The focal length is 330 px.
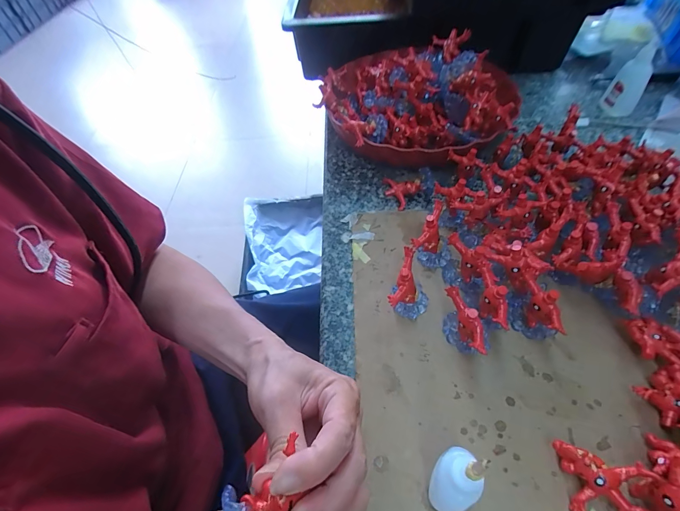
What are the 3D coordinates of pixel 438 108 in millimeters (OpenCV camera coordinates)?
(117, -175, 398)

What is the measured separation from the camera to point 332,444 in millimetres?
160

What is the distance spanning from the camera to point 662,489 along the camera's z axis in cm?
18.9

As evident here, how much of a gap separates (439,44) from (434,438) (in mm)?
444

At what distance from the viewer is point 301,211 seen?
1.163 metres

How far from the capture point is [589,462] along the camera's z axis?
205 millimetres

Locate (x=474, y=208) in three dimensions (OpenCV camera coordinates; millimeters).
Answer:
(125, -43, 310)

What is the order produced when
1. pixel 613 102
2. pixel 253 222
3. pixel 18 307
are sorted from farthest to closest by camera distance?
pixel 253 222, pixel 613 102, pixel 18 307

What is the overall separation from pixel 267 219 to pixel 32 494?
102.6 cm

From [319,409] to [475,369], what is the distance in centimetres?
13.3

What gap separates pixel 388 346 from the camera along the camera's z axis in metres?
0.277

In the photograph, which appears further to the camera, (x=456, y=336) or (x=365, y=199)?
(x=365, y=199)

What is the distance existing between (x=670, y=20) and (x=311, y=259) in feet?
2.932

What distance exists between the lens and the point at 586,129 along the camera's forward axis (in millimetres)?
444

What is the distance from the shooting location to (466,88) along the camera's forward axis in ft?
1.220

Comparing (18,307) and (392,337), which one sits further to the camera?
(392,337)

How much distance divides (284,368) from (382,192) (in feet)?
0.805

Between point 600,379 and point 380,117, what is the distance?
32.4cm

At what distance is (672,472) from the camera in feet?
0.606

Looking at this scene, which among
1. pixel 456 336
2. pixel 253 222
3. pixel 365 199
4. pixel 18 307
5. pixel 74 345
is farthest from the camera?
pixel 253 222

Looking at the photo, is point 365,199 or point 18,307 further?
point 365,199

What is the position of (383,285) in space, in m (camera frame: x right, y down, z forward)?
(0.041, 0.028, 0.314)

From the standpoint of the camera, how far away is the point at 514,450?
22.6 centimetres
